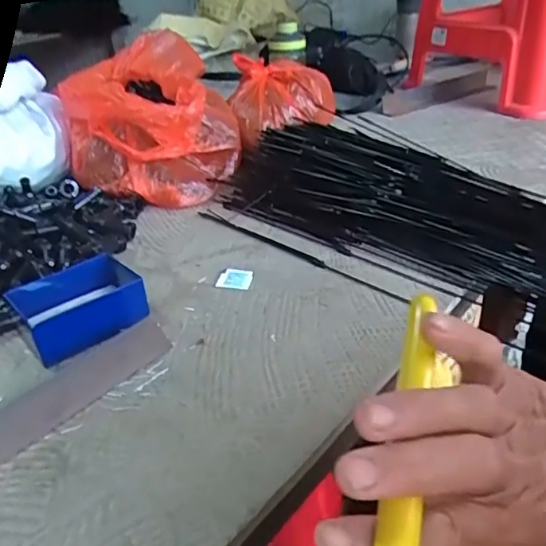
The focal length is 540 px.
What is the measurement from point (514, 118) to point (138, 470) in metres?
0.951

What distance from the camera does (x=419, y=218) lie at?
2.062 ft

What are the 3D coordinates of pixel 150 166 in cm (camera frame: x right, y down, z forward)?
(-17.9, -15.5, 78.3)

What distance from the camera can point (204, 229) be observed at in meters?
0.722

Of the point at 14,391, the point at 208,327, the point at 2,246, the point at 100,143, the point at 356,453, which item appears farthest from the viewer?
the point at 100,143

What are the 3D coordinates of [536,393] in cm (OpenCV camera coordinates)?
(11.2, 5.2, 23.0)

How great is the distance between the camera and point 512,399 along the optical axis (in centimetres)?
22.1

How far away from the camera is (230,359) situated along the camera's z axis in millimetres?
473

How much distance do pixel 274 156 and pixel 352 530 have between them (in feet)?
2.202

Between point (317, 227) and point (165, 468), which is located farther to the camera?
point (317, 227)

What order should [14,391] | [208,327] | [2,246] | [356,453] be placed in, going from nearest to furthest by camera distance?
[356,453], [14,391], [208,327], [2,246]

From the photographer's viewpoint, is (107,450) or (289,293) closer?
(107,450)

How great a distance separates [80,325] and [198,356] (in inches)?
4.45

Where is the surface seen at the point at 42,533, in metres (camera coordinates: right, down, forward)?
(-0.144, 0.163, 0.337)

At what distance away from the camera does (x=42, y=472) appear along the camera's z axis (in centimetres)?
38.0

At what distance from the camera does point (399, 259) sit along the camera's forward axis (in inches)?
23.34

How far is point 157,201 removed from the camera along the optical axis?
0.785 m

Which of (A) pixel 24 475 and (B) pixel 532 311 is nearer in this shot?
(A) pixel 24 475

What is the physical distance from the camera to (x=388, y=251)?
609 mm

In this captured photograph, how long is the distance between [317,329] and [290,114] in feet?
1.702

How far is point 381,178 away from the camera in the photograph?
2.277ft

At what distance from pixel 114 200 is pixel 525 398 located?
2.218 feet

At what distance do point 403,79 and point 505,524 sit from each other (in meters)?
1.406
